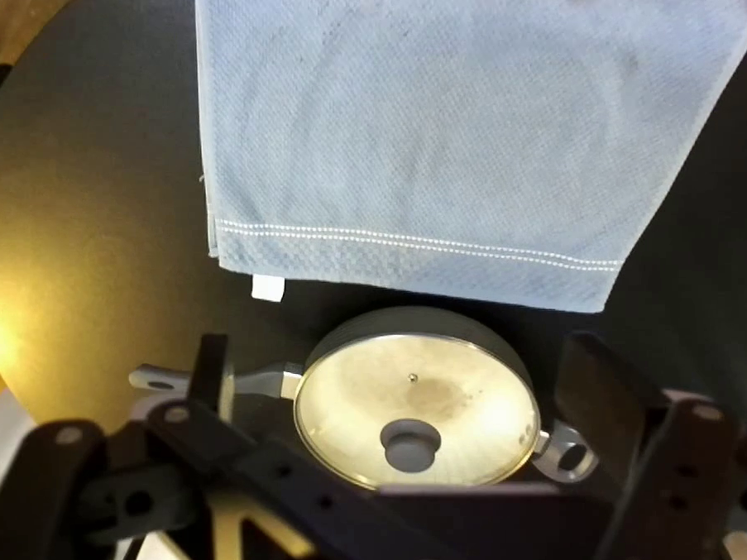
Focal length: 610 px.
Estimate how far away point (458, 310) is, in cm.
65.5
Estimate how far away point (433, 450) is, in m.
0.637
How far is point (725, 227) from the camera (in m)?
0.552
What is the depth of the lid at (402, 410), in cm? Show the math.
Actual span ≈ 25.9 cm
Opposite edges: (294, 412), (536, 408)
Apparent span = √((536 - 294)² + (412 - 408)²) = 242 px
Distance from the camera = focal length × actual span / apparent span = 610 × 25.9 / 242 = 65.3 cm
